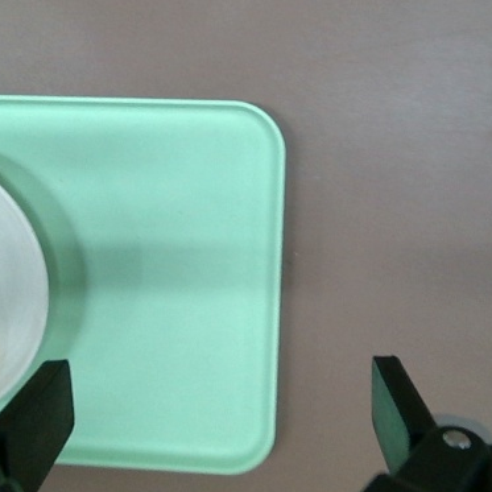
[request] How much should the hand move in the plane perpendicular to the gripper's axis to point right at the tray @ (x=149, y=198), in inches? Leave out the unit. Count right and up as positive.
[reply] (-2.4, 1.0)
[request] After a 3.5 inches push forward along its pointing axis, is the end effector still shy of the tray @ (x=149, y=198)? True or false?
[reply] True
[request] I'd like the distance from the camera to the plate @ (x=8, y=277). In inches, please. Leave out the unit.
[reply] 14.2
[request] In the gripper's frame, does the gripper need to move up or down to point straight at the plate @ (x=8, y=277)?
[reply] down
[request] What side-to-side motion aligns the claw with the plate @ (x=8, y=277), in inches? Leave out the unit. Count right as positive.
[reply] -6.4
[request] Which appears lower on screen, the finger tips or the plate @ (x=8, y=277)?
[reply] The finger tips
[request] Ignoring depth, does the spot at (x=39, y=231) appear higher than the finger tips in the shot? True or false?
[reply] True
